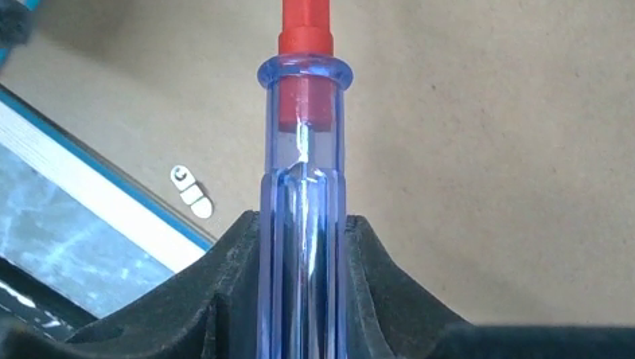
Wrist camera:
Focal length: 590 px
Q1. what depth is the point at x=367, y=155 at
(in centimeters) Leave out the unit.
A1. 23.7

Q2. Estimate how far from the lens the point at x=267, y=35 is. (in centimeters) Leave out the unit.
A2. 23.6

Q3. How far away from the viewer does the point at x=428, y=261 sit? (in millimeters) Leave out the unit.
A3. 239

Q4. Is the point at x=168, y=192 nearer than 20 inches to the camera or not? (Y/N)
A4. Y

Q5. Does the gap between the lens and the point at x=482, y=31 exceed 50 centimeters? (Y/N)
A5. N

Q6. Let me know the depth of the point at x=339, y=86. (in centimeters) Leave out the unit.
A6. 14.5

